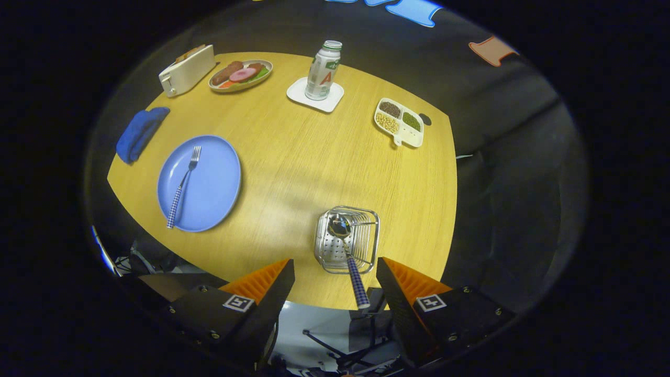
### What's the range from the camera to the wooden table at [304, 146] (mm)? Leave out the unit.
331

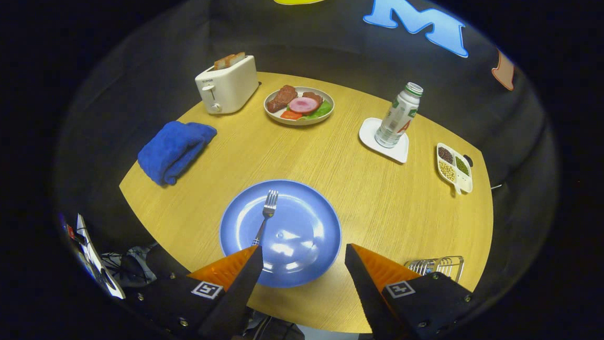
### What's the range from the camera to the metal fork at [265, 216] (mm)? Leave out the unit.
282

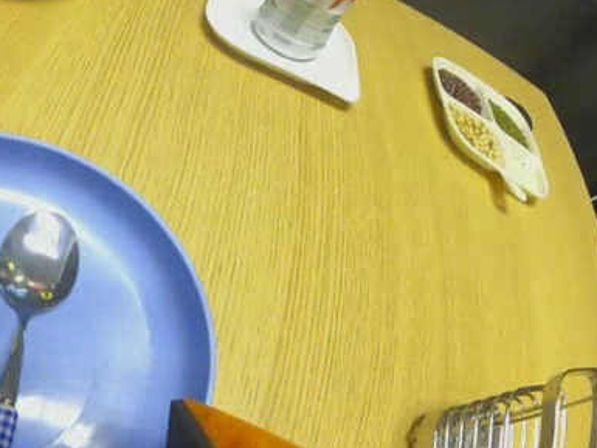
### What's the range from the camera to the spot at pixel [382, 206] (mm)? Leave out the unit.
355

